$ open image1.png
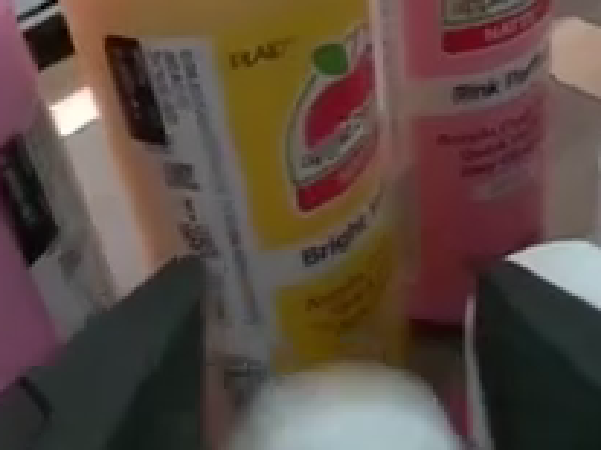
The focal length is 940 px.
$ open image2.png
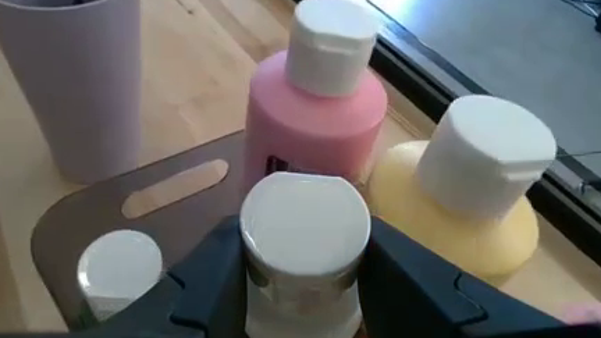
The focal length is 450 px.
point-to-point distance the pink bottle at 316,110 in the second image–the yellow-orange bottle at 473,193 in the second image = 57 mm.
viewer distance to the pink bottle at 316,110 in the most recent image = 145 mm.
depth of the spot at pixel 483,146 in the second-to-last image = 202 mm.
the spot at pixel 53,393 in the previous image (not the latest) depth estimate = 72 mm.
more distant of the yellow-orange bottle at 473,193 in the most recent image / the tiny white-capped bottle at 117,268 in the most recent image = The tiny white-capped bottle.
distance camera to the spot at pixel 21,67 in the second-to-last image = 122 mm.
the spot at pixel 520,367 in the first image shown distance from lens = 88 mm.
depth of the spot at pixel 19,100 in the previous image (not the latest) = 120 mm.
